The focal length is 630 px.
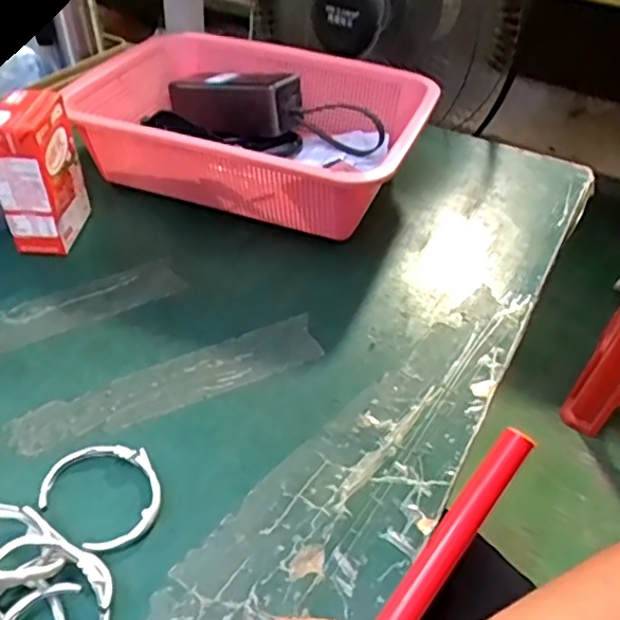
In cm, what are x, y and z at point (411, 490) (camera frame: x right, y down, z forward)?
(5.7, 10.2, 35.7)

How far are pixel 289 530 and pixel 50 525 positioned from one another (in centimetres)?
12.3

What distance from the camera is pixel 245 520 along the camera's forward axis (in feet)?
1.114

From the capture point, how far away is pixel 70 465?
357mm

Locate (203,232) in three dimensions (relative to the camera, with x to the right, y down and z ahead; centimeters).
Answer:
(-9.0, -6.5, 53.2)

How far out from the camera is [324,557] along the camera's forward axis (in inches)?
12.80

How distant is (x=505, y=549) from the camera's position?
1112mm

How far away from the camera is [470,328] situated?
0.459 m

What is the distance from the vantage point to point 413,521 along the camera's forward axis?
344 mm

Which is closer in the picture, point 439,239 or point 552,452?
point 439,239

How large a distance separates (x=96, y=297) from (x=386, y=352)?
0.217m

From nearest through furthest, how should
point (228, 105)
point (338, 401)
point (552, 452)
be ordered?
point (338, 401), point (228, 105), point (552, 452)

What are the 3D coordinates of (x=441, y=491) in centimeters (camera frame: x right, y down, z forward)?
(7.5, 10.3, 35.9)

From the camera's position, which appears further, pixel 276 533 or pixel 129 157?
pixel 129 157

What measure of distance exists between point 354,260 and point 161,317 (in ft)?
0.525

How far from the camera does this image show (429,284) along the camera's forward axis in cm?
49.1

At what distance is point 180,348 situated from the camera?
433 millimetres

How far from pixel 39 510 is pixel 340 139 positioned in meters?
0.427

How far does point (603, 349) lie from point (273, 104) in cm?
97.3

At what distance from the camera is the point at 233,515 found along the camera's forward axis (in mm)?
340

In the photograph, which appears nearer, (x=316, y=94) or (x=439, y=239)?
(x=439, y=239)

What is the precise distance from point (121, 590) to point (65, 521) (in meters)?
0.051

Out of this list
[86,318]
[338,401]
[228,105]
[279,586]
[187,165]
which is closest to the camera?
[279,586]
